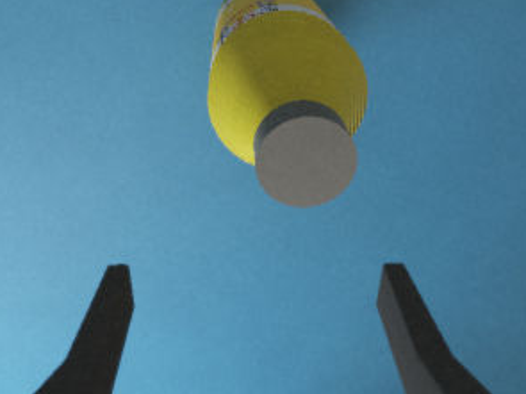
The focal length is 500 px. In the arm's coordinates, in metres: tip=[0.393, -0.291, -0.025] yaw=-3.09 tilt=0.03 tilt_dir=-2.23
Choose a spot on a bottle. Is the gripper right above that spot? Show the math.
Bottle: pixel (279, 75)
Where the gripper would land: (247, 159)
Offset right in the picture ≈ 0.010 m
Offset up in the picture ≈ 0.038 m
Picture right, in the arm's axes = (cos(yaw), sin(yaw)) = (cos(-3.09), sin(-3.09)) = (-0.999, -0.052)
Picture up, in the arm's axes = (-sin(yaw), cos(yaw)) = (0.052, -0.999)
Move = offset right * picture right + offset up * picture up = 0.010 * (-0.999, -0.052) + 0.038 * (0.052, -0.999) = (-0.008, -0.038) m
Goal = tip + move = (0.393, -0.291) + (-0.008, -0.038) = (0.385, -0.329) m
Length of the move = sqrt((-0.008)^2 + (-0.038)^2) = 0.039 m
Lined up (within 0.02 m)? 0.039 >= 0.02, so no
